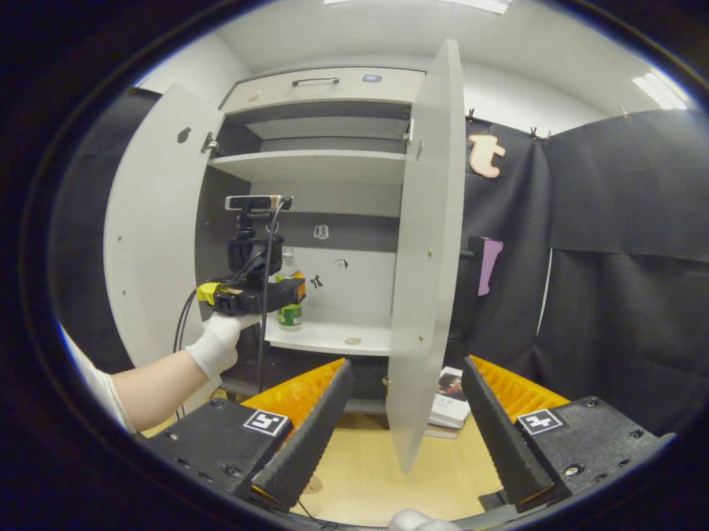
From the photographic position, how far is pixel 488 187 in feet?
2.996

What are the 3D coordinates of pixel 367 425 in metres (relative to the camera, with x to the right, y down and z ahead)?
(0.010, 0.560, 0.578)

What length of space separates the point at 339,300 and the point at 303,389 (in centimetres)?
60.7

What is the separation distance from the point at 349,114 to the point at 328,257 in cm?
47.1

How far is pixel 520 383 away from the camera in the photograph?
0.083 metres

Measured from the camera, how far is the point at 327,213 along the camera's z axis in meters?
0.679

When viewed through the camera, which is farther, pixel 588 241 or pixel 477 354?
pixel 477 354

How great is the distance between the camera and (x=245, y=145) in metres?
0.556

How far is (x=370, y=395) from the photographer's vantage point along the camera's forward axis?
0.598m

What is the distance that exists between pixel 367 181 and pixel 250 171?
0.330 meters

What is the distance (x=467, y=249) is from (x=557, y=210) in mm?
539

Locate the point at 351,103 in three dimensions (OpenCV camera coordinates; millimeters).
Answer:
(-33, -444, 448)

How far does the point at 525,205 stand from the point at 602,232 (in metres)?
0.432

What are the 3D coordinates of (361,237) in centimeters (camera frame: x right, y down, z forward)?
(1.8, -9.2, 68.1)

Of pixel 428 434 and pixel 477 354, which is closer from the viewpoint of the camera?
pixel 428 434

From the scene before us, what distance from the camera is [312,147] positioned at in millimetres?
706

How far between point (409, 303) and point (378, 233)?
0.398 metres

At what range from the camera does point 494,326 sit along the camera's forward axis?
956 mm

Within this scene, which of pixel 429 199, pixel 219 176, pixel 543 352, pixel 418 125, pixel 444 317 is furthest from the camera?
pixel 543 352

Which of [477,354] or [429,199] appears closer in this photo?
[429,199]

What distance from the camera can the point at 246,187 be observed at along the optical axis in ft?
2.099

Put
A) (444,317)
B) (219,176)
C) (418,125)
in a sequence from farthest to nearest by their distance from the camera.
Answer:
(219,176)
(418,125)
(444,317)

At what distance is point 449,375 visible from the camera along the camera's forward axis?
668 mm
